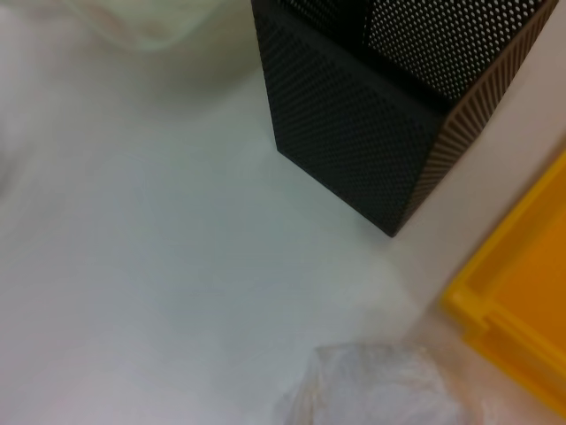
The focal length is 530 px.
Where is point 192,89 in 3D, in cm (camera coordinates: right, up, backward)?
(-4.9, 6.3, -27.4)

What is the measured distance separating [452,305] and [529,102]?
0.135 metres

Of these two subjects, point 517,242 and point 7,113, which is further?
point 7,113

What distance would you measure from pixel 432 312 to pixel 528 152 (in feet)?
0.296

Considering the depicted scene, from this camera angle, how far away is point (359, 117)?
0.174 m

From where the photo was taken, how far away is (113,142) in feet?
0.873

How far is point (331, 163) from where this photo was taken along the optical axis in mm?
224

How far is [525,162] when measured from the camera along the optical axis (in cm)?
25.3

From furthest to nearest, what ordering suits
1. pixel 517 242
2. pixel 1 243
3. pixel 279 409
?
pixel 1 243, pixel 279 409, pixel 517 242

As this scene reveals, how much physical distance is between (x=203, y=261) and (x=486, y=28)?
0.495ft

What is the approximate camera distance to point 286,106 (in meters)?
0.209

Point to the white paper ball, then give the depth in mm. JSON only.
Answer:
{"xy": [380, 390], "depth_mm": 219}

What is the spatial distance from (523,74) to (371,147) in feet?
0.423

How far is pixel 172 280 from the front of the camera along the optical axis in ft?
0.791

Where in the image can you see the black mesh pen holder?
(354, 133)

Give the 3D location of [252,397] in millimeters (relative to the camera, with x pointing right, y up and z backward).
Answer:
(-15, -76, -224)

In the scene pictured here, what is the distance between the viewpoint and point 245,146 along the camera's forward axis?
0.859ft

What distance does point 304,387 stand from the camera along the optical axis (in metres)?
0.224

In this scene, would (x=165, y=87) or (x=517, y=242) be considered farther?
(x=165, y=87)
